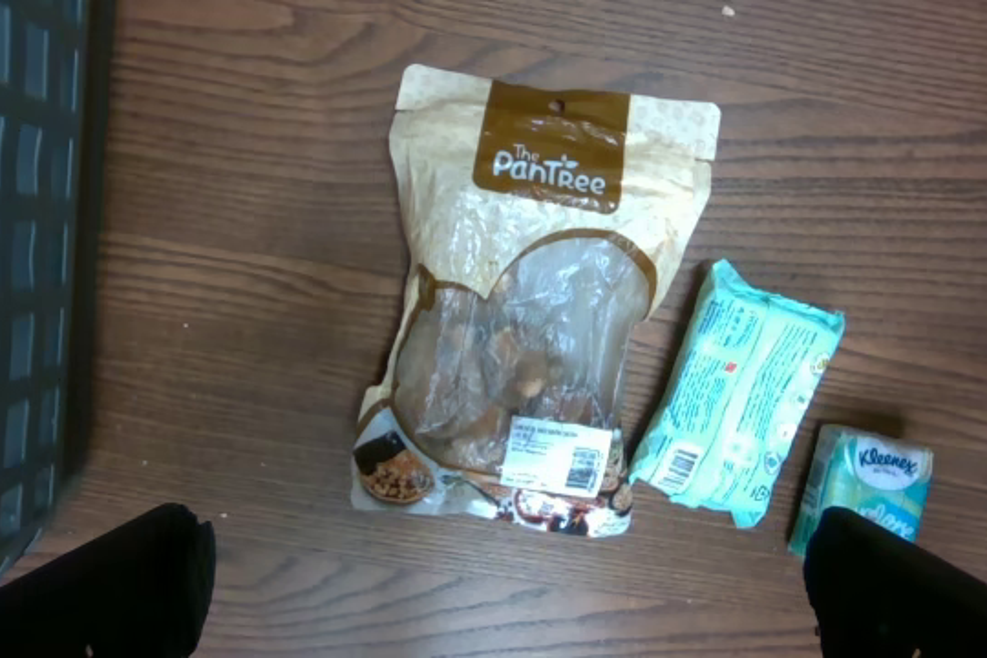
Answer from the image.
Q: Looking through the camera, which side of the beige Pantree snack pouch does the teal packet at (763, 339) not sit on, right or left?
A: left
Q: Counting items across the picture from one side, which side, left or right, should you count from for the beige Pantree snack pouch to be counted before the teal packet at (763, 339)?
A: left
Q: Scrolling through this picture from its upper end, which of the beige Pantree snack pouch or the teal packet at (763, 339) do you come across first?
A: the beige Pantree snack pouch
